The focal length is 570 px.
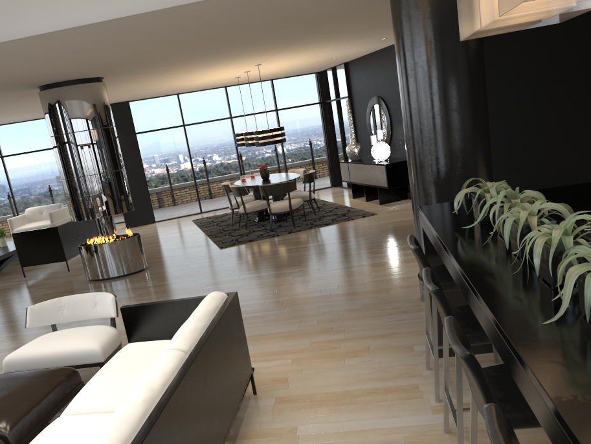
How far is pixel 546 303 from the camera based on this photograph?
6.10 feet

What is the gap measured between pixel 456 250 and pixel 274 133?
7426 mm

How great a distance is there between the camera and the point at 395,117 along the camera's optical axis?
10.7m

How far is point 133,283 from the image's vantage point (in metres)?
7.64

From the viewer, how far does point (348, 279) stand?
6.25m

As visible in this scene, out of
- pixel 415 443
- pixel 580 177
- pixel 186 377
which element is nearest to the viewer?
pixel 186 377

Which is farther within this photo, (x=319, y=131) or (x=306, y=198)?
(x=319, y=131)

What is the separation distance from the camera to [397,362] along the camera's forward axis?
4.02 meters

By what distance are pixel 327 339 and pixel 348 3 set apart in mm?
3198

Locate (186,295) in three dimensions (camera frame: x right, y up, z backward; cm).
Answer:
(-128, -86, -662)

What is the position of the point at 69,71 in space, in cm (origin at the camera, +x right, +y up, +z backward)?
(-267, 177, -686)

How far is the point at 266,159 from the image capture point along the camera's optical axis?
45.2ft

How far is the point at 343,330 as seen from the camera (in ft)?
15.6

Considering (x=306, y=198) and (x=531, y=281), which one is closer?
(x=531, y=281)

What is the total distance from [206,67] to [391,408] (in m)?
6.80

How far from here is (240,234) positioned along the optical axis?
9.88m

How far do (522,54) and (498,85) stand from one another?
19.1 inches

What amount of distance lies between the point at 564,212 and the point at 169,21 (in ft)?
12.6

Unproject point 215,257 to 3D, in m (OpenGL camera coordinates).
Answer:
(-1.18, -0.53, -8.42)

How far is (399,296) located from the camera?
5.41 m

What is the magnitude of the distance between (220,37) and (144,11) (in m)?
1.91

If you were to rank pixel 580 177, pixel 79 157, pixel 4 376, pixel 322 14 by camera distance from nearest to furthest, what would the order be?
pixel 4 376 → pixel 322 14 → pixel 79 157 → pixel 580 177

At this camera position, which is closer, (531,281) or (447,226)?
(531,281)
